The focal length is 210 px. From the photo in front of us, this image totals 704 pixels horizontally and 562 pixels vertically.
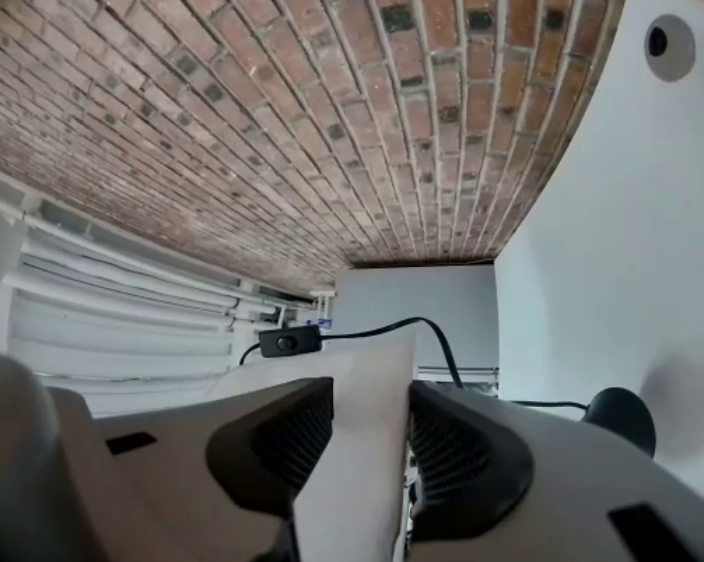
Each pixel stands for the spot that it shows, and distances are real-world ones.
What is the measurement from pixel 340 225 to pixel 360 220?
0.097 metres

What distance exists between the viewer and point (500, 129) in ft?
1.060

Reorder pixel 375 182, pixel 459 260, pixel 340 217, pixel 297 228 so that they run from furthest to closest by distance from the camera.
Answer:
pixel 459 260 → pixel 297 228 → pixel 340 217 → pixel 375 182

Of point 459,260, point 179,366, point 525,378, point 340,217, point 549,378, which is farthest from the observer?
point 179,366

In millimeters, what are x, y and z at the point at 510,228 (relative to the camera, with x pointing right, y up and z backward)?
(624, 209, -692)

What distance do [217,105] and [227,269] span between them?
4.942 ft

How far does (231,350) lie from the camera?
1995 mm

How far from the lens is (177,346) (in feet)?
4.862

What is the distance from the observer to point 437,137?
15.17 inches

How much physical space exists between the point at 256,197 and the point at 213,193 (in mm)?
159

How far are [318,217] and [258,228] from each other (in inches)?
12.17

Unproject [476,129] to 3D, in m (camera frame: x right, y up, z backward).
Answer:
(0.257, 0.322, -0.341)

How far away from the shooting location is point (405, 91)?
0.971ft

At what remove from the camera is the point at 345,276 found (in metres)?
1.186

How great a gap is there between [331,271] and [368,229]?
70.8cm

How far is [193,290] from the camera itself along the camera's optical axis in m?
1.320

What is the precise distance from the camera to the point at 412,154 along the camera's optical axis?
0.446 metres

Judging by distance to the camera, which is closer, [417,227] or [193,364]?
[417,227]

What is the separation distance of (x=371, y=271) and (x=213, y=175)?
0.836 m

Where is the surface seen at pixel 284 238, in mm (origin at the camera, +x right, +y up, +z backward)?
(-324, 204, -984)

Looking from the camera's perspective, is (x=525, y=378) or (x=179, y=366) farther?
(x=179, y=366)

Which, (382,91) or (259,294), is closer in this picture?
(382,91)

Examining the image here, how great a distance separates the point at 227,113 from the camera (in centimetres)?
35.0
